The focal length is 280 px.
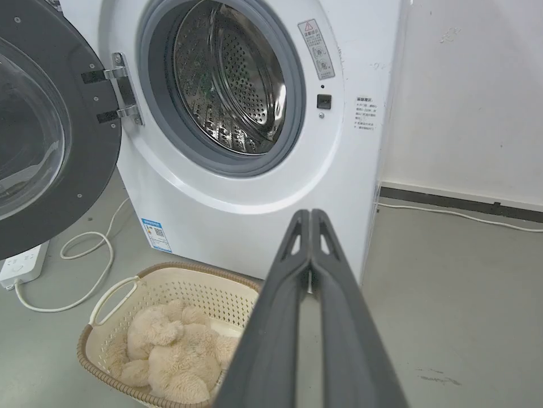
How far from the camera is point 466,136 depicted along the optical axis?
0.787 meters

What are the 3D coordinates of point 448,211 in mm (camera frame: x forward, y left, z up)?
(910, -617, -24)

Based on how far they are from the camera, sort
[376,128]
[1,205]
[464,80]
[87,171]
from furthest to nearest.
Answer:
[464,80] > [87,171] > [1,205] > [376,128]

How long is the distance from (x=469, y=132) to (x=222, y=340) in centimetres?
87.3

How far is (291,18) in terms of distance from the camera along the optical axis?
0.381m

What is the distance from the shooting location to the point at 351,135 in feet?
1.345

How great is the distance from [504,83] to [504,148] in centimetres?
19.3

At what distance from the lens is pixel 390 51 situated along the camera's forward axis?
1.089 ft

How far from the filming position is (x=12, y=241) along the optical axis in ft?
1.720

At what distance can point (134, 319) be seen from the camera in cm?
57.0

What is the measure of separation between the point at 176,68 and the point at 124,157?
0.236 metres

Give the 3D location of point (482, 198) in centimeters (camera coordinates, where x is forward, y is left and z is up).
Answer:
(85.7, -70.9, 1.8)

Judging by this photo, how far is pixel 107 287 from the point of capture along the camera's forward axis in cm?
77.7

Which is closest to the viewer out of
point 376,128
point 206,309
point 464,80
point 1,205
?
point 376,128

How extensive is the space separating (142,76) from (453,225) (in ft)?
3.109

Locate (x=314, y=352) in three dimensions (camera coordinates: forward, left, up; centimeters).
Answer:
(57.0, -8.8, -30.7)

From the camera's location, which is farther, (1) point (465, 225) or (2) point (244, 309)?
(1) point (465, 225)

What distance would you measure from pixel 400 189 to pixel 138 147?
0.827 metres

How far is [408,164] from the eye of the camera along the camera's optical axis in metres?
0.910

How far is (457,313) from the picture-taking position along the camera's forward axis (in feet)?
1.996

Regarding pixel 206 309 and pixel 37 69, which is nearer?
pixel 37 69

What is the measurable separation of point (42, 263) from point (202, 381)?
70.2cm

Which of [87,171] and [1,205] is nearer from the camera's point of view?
[1,205]
